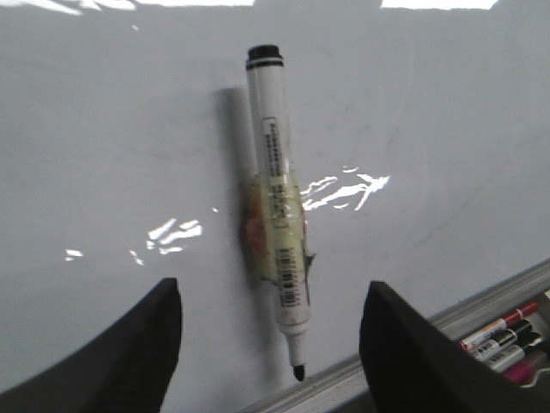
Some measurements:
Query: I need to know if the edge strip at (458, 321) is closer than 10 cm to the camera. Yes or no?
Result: No.
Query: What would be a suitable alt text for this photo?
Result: A white marker with black ends against a glossy pale surface, seen above two dark gripper fingers.
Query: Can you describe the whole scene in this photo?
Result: A white pen-like marker with black ends is seen against a shiny, pale grey surface, with a reddish and yellowish item behind it. Two dark gripper fingers reach in from the bottom, and several red, black and white pen-like items lie at the lower right beyond a metallic-looking edge. Bright reflections show on the surface.
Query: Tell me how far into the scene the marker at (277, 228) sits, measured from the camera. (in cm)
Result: 16.4 cm.
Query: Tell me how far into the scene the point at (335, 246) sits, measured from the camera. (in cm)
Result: 21.1 cm.
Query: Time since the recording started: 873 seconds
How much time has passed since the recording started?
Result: 873 seconds have passed since the recording started.
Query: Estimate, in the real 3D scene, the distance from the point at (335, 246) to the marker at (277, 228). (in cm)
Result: 5.6 cm.
